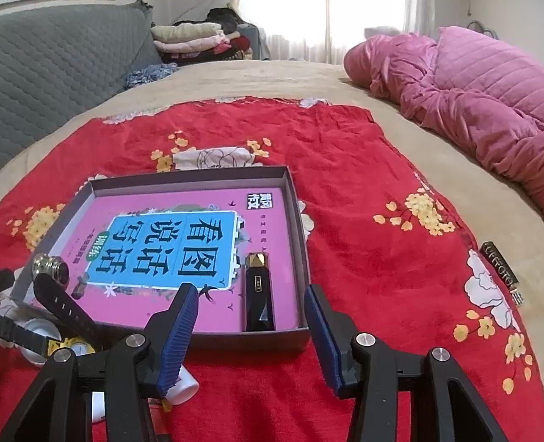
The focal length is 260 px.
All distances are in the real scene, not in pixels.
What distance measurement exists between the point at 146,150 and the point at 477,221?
23.17 inches

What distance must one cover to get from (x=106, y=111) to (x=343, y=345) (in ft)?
3.369

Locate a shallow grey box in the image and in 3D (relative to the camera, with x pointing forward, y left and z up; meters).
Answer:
(300, 236), at (0.248, -0.027, -0.015)

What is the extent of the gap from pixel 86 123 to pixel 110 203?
0.517 metres

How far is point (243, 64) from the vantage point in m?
1.369

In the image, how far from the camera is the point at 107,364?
0.182 feet

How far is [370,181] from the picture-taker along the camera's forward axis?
0.386 meters

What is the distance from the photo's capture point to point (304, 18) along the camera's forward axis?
2096 millimetres

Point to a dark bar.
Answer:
[502, 271]

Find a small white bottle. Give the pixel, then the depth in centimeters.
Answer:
(184,385), 14.9 centimeters

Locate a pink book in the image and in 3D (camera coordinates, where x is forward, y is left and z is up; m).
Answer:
(182, 236), at (0.282, 0.101, -0.018)

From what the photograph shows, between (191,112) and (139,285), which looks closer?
(139,285)

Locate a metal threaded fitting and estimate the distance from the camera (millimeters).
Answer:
(48, 268), 194 millimeters

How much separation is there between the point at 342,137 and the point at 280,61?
1.326 meters

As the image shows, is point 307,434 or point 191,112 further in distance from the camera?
point 191,112

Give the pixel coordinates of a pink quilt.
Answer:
[491, 109]

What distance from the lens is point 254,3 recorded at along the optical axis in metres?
2.024

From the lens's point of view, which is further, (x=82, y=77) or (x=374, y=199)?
(x=82, y=77)

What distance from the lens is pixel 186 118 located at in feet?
1.906

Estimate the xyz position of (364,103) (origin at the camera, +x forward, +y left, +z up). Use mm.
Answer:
(750, -304, 378)

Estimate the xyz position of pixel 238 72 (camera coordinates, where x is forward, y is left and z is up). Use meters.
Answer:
(1.184, 0.162, 0.767)

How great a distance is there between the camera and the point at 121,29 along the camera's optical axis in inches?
41.12

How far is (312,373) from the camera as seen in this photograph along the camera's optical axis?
0.176 meters
